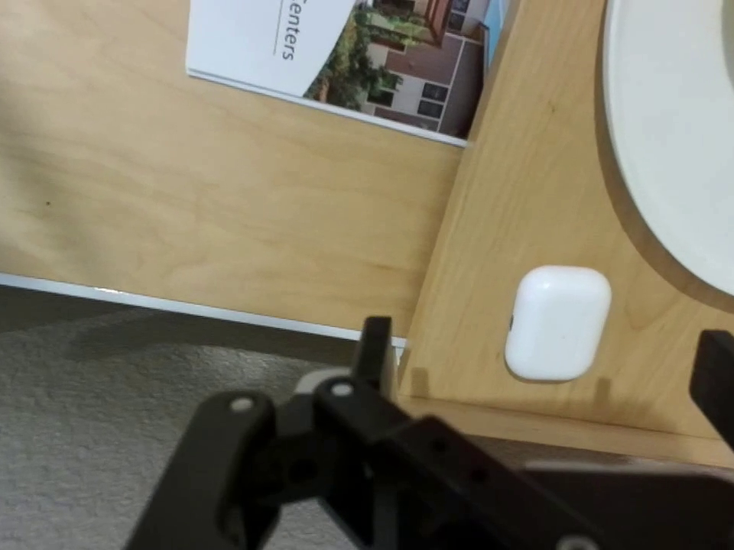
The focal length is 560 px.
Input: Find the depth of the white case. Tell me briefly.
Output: 256mm from the camera.
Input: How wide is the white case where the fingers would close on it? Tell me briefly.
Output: The white case: about 43mm.
